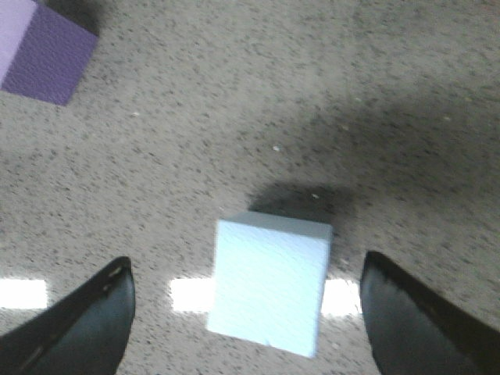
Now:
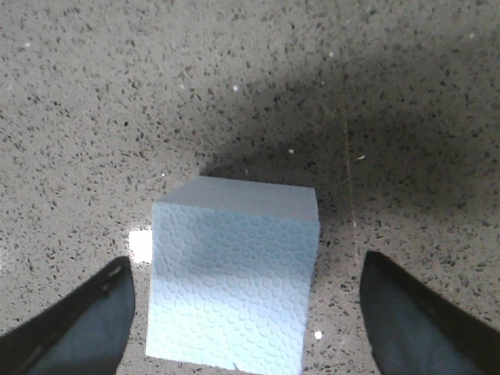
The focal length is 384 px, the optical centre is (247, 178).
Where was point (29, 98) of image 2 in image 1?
[133, 149]
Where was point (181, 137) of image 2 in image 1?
[236, 181]
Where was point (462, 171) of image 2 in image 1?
[446, 216]
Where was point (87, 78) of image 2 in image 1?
[174, 137]
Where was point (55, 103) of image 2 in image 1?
[150, 154]
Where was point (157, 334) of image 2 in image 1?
[214, 314]
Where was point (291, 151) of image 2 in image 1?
[315, 196]
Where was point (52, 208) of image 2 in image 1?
[141, 229]
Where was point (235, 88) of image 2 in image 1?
[277, 148]
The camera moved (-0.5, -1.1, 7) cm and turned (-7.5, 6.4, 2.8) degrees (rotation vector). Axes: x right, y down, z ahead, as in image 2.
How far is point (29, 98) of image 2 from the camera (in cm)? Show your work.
In image 1: (133, 149)
Lens distortion: small
Corrected for the turn = (133, 149) rotated by (7.5, -6.4, -2.8) degrees = (79, 102)
Shift in x = 79 - 29 = 50 px
Pixels from centre = 79 - 247 = -168 px
Depth = (focal length * move right - pixels from centre * move ahead) / shift = (384 * (-0.5) - (-168) * 7) / 50 = (-192 - (-1176)) / 50 = 984 / 50 = 19.7 cm
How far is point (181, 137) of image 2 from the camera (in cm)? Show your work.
In image 1: (236, 181)
Lens distortion: small
Corrected for the turn = (236, 181) rotated by (7.5, -6.4, -2.8) degrees = (191, 132)
Shift in x = 191 - 181 = 10 px
Pixels from centre = 191 - 247 = -56 px
Depth = (focal length * move right - pixels from centre * move ahead) / shift = (384 * (-0.5) - (-56) * 7) / 10 = (-192 - (-392)) / 10 = 200 / 10 = 20.0 cm
